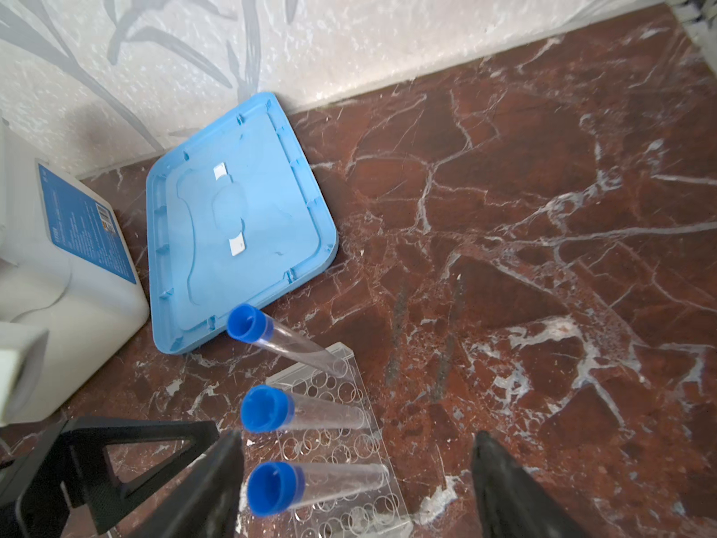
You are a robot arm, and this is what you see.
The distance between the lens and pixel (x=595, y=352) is 231 millimeters.
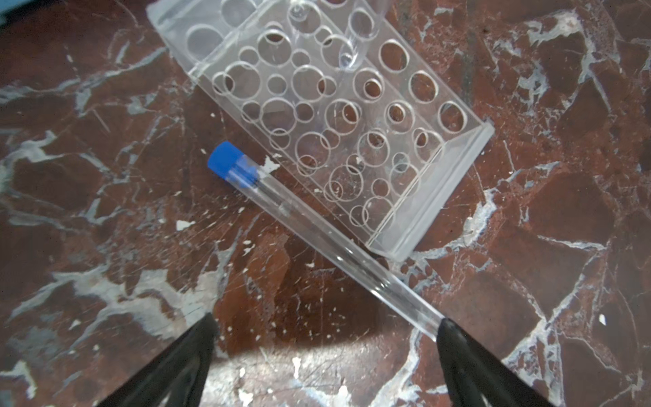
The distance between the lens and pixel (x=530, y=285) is 148 millimeters.
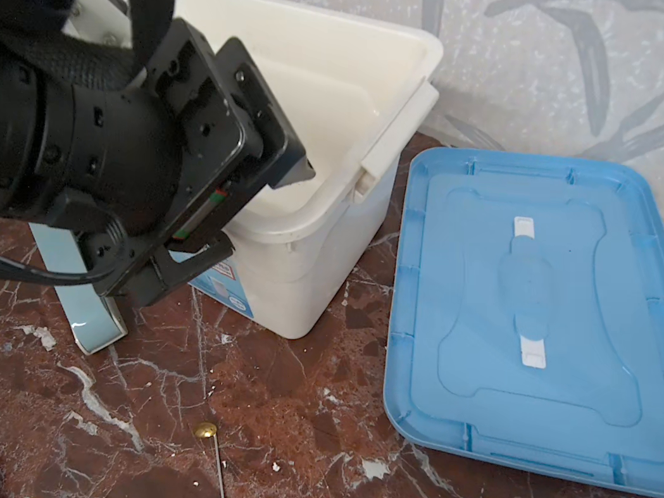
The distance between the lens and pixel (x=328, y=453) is 331 millimeters.
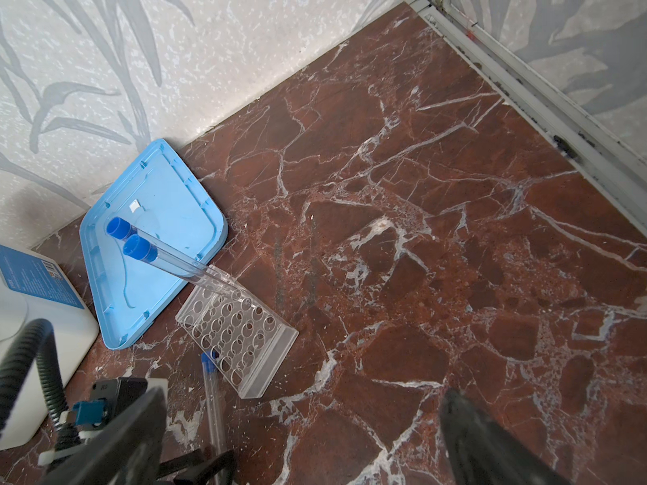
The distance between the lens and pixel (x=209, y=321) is 339 millimeters.
